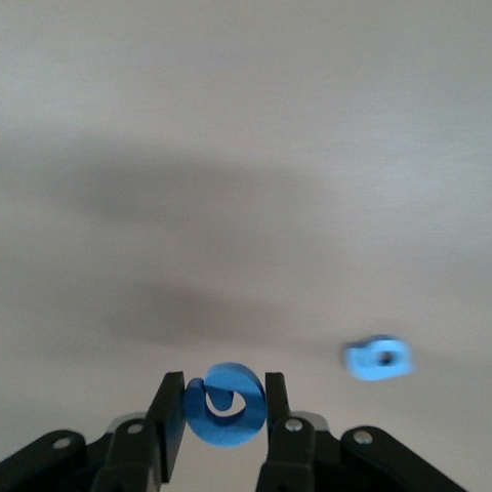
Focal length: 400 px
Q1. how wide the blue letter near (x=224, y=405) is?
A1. roughly 3.1 cm

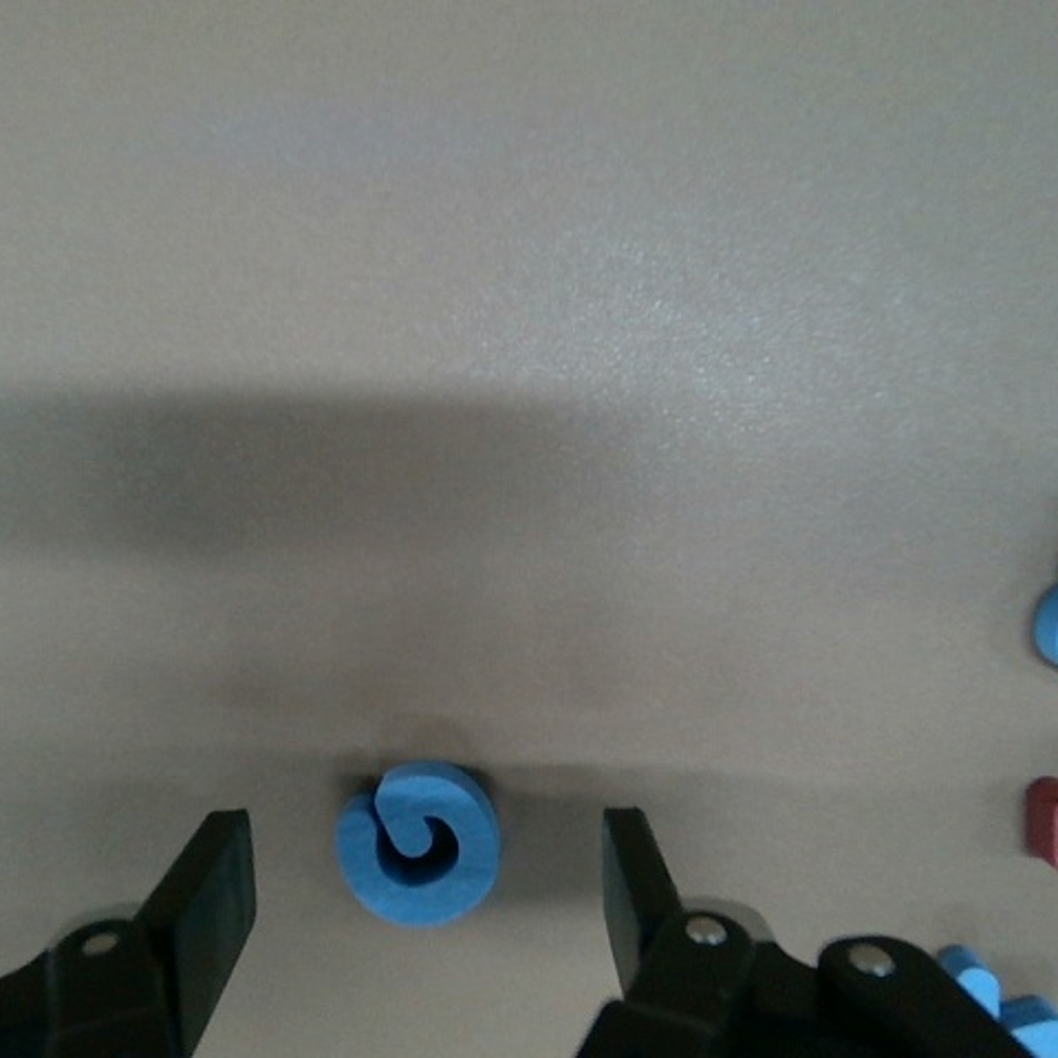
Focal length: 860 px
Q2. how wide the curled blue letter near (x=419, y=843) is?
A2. roughly 3.1 cm

